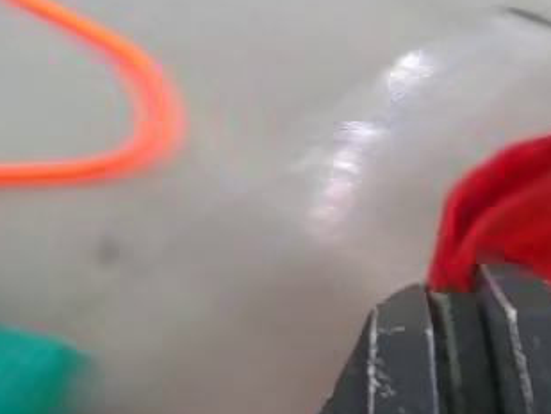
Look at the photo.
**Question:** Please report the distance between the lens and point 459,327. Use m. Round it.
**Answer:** 0.07 metres

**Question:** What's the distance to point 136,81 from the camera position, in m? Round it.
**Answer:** 0.32 metres

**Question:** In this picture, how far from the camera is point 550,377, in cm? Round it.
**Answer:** 6 centimetres

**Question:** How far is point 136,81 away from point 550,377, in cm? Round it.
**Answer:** 28 centimetres

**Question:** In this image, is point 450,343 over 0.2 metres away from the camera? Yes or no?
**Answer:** No

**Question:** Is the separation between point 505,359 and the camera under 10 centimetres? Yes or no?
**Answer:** Yes

